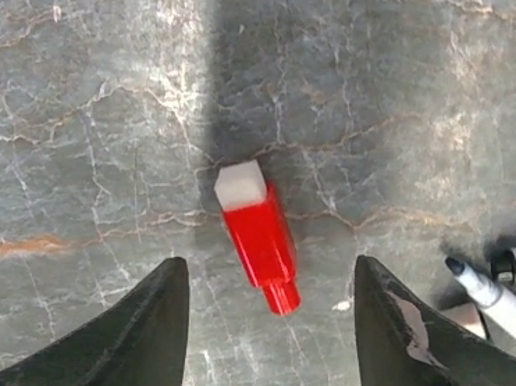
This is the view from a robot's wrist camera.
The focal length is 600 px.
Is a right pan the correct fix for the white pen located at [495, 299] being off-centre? yes
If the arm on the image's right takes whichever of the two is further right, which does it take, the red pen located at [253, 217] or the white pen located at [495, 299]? the white pen
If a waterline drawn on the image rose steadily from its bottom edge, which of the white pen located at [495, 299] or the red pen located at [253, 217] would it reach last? the red pen
